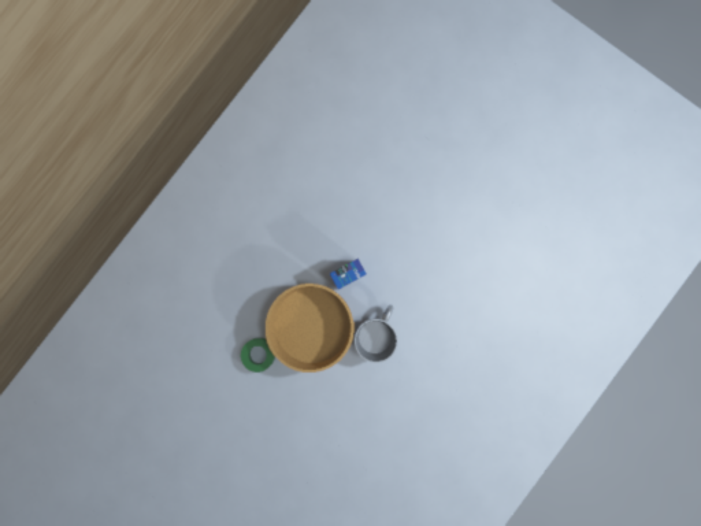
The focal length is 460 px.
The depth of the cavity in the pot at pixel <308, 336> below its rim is 6 centimetres.
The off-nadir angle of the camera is 3 degrees.
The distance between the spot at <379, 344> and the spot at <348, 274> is 15 centimetres.
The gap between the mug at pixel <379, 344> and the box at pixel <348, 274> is 6 centimetres.
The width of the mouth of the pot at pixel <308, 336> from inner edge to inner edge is 14 centimetres.
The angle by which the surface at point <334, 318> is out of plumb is 90 degrees.
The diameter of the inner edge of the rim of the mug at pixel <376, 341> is 7 centimetres.
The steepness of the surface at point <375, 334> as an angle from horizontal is 0 degrees.
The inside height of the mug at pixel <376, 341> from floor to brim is 5 centimetres.
